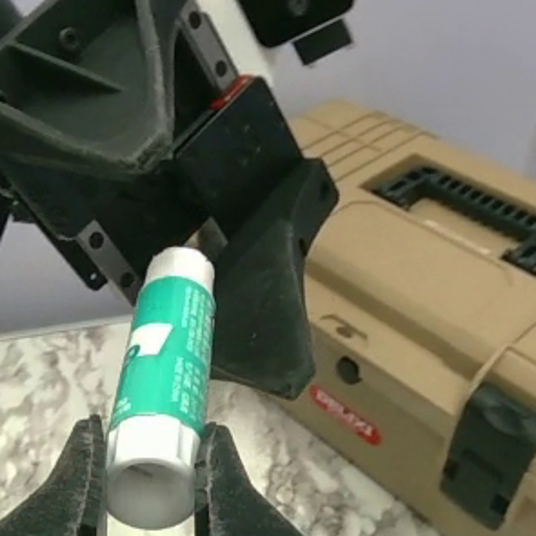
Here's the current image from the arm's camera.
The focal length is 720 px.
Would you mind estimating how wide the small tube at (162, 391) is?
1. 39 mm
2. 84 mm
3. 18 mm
3

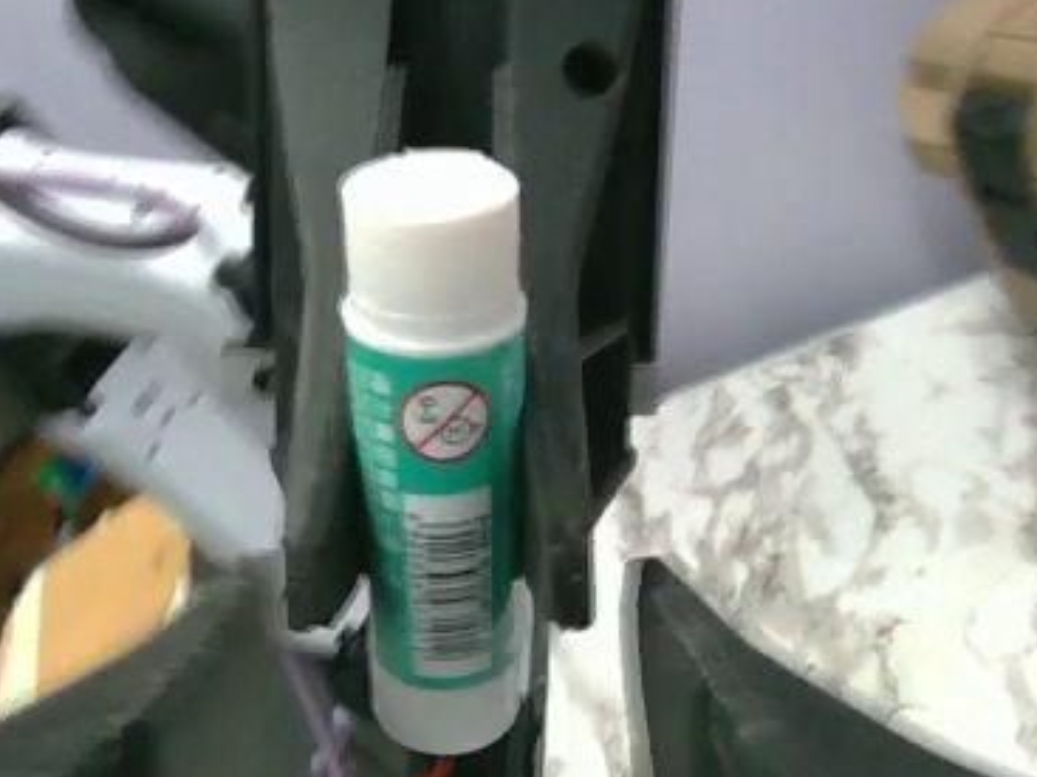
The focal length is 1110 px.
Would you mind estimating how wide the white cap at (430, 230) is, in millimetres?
17 mm

